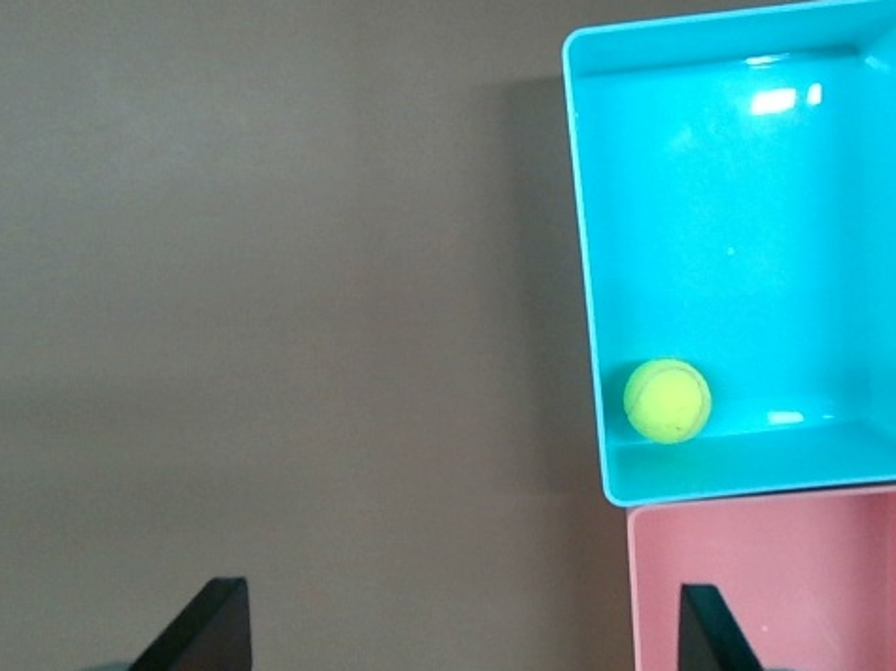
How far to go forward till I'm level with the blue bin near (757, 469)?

It's 36.2 cm.

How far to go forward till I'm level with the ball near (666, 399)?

It's 36.7 cm.

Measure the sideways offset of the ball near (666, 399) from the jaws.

12.2 cm right or so.

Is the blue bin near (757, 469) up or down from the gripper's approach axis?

You'd move down.

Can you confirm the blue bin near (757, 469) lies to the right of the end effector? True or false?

True

